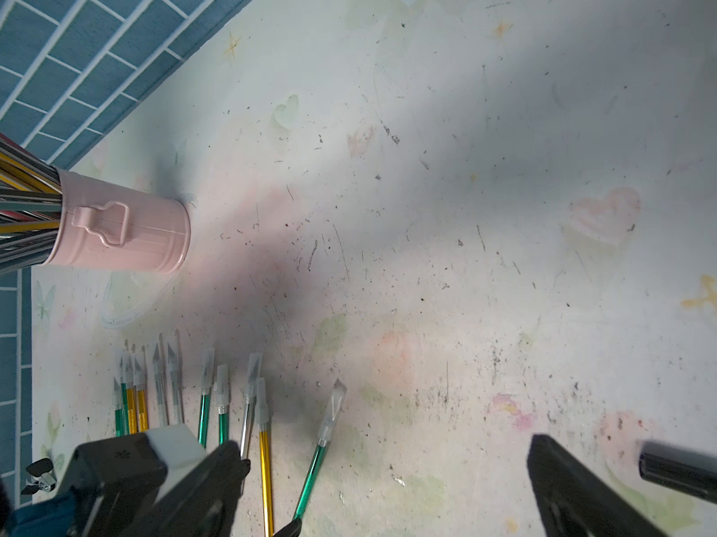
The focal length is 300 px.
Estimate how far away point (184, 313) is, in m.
0.379
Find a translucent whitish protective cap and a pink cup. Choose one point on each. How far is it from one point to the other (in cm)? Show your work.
Translucent whitish protective cap: pixel (339, 390), depth ≈ 27.0 cm
Pink cup: pixel (124, 228), depth ≈ 31.7 cm
Gap in the image plane ≈ 27.2 cm
Depth gap = 31.7 - 27.0 = 4.7 cm
Straight-line distance = sqrt(gap in the image plane^2 + depth gap^2) = sqrt(27.2^2 + 4.7^2) = 27.6 cm
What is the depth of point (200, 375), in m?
0.355
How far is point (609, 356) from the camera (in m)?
0.183
